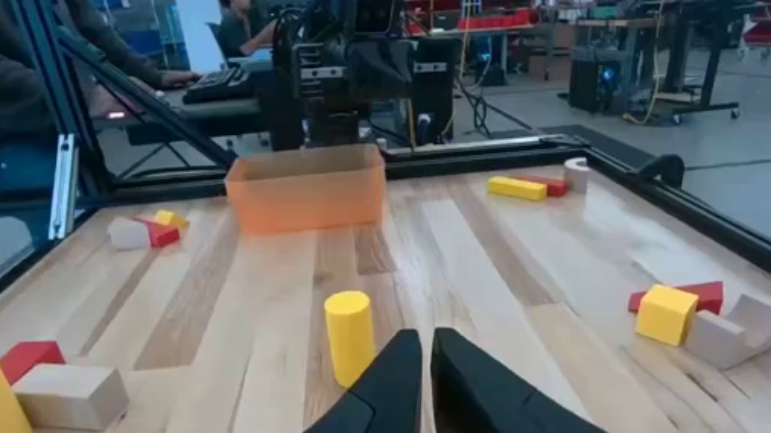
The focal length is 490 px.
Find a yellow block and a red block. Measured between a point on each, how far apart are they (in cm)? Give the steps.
Yellow block: at (668, 306), depth ≈ 34.7 cm
Red block: at (29, 354), depth ≈ 34.2 cm
Difference in the image plane ≈ 45.2 cm
Depth difference = 34.7 − 34.2 = 0.5 cm
Distance = √(difference in the image plane² + depth difference²) = √(45.2² + 0.5²) = 45.2 cm
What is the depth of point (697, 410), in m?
0.29
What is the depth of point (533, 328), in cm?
38.2
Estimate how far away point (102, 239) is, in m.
0.61
